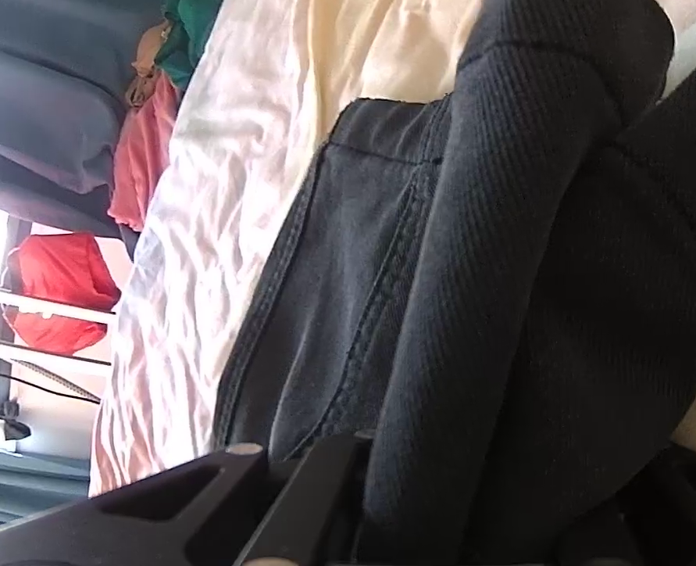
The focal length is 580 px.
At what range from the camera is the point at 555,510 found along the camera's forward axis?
0.065 meters

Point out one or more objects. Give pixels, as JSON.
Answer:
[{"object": "black pants", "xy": [549, 220]}]

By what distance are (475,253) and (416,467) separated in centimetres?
2.7

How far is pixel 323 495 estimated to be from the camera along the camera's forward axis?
0.249 feet

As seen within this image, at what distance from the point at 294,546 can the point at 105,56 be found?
64.49 inches

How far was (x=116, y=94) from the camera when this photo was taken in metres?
1.451

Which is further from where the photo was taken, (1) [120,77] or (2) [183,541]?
(1) [120,77]

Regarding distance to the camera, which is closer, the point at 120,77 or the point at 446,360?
the point at 446,360

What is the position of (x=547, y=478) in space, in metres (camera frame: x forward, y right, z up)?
(0.066, 0.024, -0.024)

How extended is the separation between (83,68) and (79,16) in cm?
14.7

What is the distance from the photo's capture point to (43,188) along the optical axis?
145.0 centimetres

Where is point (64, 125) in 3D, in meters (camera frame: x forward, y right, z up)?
(1.414, -0.788, 0.416)

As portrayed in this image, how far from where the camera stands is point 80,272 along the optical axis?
4.179 feet

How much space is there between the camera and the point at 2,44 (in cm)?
129.6

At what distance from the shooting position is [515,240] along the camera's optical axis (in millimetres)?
67

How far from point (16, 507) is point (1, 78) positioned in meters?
1.355

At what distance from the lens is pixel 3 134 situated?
137.2 centimetres
